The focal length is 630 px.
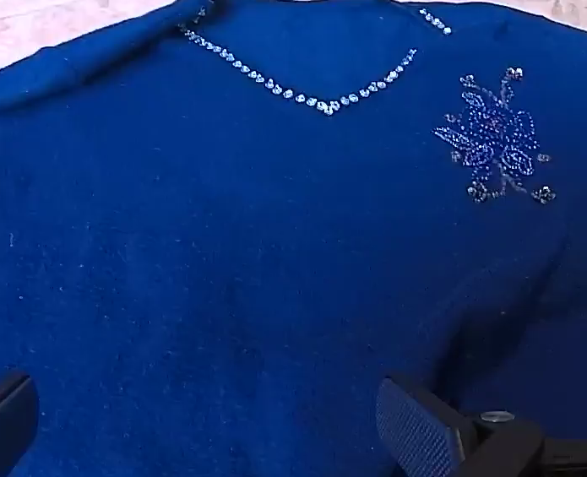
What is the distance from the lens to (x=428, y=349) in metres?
0.207

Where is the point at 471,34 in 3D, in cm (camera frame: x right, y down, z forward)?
(11.6, -12.8, 37.7)

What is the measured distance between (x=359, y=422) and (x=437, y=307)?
0.182 ft

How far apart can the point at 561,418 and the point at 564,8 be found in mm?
343

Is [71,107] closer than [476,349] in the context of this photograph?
No

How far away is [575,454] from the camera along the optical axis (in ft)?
0.303

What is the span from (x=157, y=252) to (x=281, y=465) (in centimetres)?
10.5

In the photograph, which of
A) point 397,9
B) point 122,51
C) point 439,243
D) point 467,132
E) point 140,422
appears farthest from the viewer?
point 397,9

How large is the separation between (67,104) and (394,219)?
0.189 meters

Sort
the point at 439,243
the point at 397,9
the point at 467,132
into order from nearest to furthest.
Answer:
the point at 439,243 → the point at 467,132 → the point at 397,9

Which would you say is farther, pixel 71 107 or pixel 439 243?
pixel 71 107

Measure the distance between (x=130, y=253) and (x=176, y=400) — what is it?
0.239ft

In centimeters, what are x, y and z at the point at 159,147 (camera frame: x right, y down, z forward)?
(-6.5, -4.5, 30.2)

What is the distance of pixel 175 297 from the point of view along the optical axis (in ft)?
0.777

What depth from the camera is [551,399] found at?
0.205m

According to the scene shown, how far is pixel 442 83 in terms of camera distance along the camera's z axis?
13.51 inches

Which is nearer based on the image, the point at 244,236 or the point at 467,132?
the point at 244,236

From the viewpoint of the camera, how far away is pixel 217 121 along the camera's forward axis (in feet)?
1.041

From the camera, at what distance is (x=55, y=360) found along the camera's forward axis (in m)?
0.216

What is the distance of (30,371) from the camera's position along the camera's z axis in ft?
0.696

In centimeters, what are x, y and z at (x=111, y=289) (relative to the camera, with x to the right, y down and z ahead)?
(-7.1, 2.0, 24.0)

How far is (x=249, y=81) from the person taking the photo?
343mm

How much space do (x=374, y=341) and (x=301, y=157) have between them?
0.353 feet
